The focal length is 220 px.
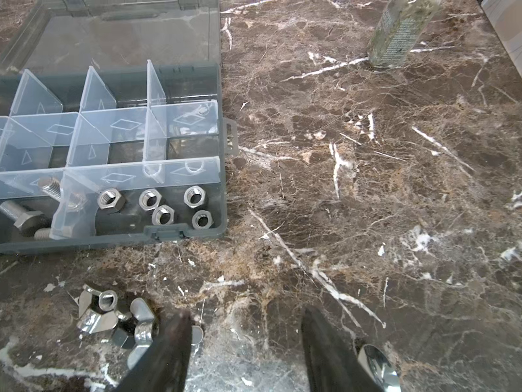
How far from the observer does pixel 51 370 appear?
0.633 ft

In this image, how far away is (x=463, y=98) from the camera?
32.3 cm

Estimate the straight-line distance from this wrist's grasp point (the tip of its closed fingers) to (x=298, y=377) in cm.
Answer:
15.7

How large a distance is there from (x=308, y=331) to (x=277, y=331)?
0.146 metres

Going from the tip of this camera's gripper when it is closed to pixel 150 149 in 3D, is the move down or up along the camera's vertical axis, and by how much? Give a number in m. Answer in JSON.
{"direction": "up", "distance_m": 0.093}

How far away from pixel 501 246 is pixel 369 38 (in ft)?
1.033

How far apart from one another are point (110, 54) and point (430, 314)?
0.517 metres

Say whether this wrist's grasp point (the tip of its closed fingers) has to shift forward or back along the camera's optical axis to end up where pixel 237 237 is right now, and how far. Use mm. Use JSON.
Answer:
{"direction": "forward", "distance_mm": 148}

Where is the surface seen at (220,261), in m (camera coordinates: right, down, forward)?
(-0.044, 0.065, 0.233)

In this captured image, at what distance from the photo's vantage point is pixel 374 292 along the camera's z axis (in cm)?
23.2

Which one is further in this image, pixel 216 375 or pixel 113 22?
pixel 113 22

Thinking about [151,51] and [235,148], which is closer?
[235,148]

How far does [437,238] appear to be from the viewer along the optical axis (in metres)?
0.254

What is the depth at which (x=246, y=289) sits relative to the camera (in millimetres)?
225

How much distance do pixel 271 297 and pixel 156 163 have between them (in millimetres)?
167

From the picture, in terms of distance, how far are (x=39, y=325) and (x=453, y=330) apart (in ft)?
1.323

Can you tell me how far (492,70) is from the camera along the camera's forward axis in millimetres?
343

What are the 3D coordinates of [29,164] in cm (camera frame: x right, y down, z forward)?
(-26.0, -3.3, 23.1)

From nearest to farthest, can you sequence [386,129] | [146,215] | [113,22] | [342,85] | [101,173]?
[101,173] < [146,215] < [386,129] < [342,85] < [113,22]

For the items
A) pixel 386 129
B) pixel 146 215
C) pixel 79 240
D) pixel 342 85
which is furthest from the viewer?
pixel 342 85

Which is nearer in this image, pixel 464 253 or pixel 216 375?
pixel 216 375

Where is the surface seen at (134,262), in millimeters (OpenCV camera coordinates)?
(-136, 67, 227)

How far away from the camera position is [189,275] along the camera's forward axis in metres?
0.227

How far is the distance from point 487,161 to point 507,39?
310 millimetres

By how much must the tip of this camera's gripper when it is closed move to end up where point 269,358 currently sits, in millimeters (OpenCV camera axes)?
(14, 92, 113)

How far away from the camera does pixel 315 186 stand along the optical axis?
0.876 feet

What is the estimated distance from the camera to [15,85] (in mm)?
252
